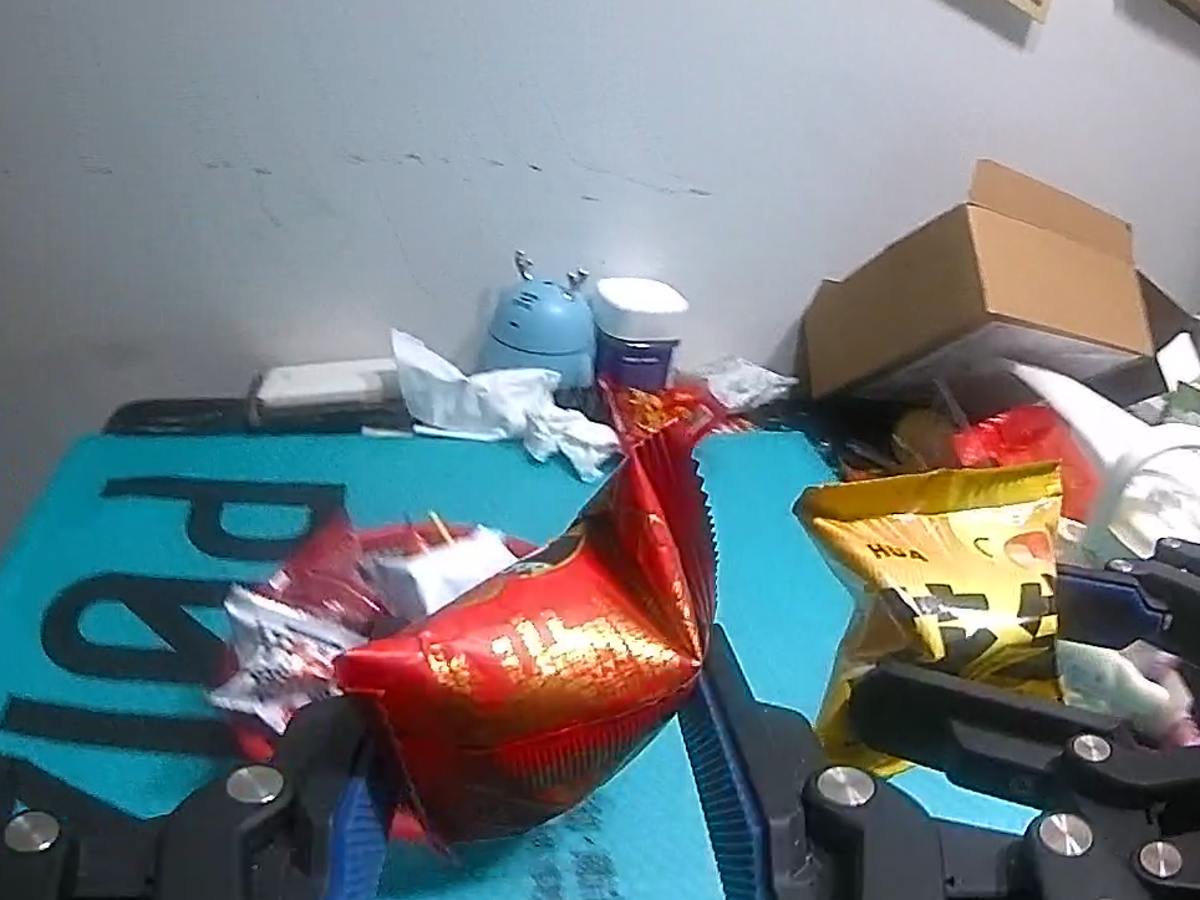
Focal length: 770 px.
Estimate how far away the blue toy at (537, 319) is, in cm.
58.9
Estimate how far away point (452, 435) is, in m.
0.570
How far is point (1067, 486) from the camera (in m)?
0.456
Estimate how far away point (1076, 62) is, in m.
0.576
